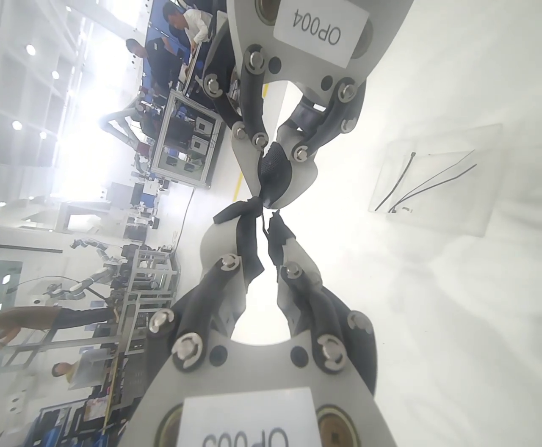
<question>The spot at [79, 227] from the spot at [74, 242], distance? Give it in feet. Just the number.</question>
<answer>4.2</answer>
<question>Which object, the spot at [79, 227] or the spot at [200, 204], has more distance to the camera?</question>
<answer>spot at [79, 227]</answer>
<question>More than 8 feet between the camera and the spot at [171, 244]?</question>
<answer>yes</answer>
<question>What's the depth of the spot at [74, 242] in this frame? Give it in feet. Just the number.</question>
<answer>12.1</answer>
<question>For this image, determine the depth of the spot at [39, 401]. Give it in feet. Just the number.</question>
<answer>11.2</answer>
